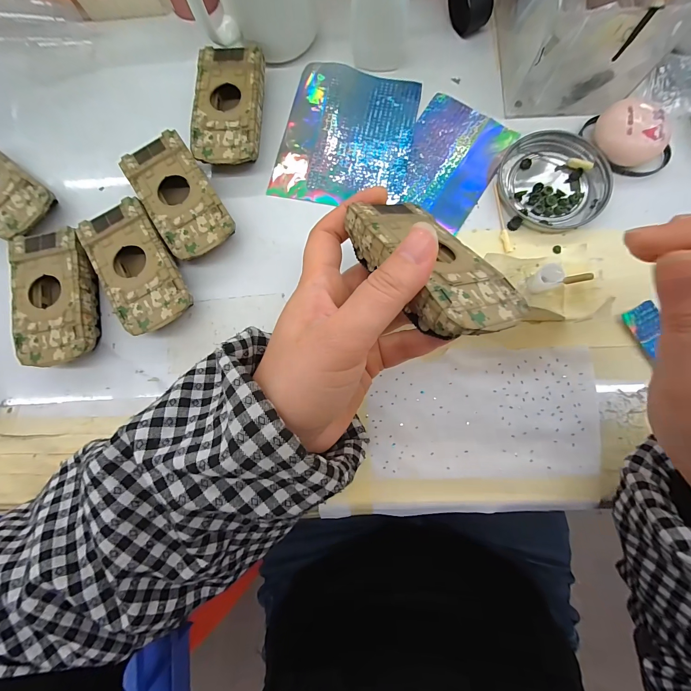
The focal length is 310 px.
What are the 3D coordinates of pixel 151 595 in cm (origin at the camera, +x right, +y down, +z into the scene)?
(-9.6, 12.4, 15.5)

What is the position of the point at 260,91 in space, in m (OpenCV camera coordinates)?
(-0.067, -0.200, 0.247)

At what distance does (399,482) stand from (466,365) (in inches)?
3.71

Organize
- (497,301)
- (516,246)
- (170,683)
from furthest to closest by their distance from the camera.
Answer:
1. (170,683)
2. (516,246)
3. (497,301)

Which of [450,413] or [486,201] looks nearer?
[450,413]

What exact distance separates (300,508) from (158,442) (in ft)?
0.224

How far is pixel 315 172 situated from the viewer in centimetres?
25.4

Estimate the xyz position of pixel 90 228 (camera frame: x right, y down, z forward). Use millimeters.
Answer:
(-186, -85, 229)

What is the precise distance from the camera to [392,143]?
0.256 m

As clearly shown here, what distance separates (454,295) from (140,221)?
0.228 m

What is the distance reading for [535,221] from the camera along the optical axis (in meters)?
0.236

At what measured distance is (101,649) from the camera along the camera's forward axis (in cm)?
16.1

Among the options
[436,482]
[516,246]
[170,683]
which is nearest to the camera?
[436,482]

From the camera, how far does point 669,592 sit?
0.589ft

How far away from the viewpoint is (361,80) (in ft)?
0.873

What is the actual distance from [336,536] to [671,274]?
0.406 m

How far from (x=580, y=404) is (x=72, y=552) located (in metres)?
0.309

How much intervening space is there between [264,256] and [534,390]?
22.2cm

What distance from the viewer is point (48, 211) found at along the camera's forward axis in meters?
0.247

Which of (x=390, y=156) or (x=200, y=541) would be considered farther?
(x=390, y=156)

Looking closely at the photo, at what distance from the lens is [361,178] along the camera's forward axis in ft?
0.824

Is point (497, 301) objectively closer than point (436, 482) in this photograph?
Yes

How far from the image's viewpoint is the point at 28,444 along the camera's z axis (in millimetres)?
228
